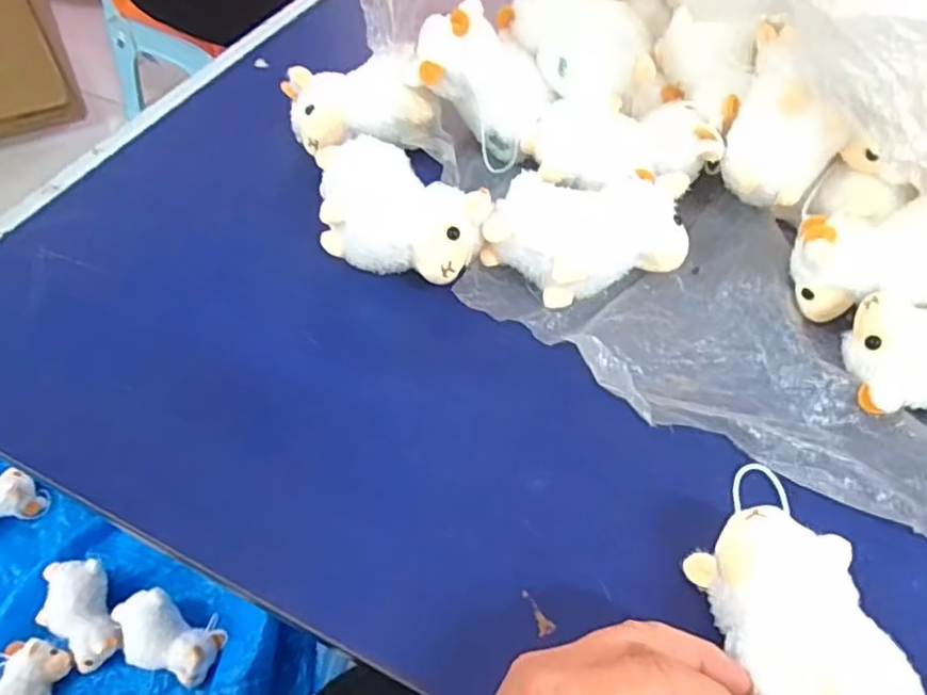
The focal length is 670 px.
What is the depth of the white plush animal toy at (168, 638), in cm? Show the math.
Opposite edges: (112, 610), (216, 660)
Real size ≈ 13.2 cm
Apparent size = √((216 − 112)² + (660 − 610)²) = 115 px
Distance = focal length × real size / apparent size = 670 × 13.2 / 115 = 76.9 cm
